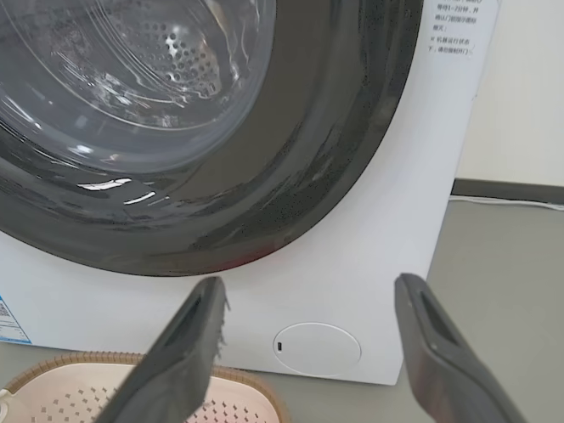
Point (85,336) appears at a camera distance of 57.9 centimetres.
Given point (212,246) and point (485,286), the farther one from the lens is point (485,286).
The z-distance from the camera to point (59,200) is 40.7 centimetres.
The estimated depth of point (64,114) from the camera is 39.4 centimetres.
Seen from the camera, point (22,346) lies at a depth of 63.3 centimetres.
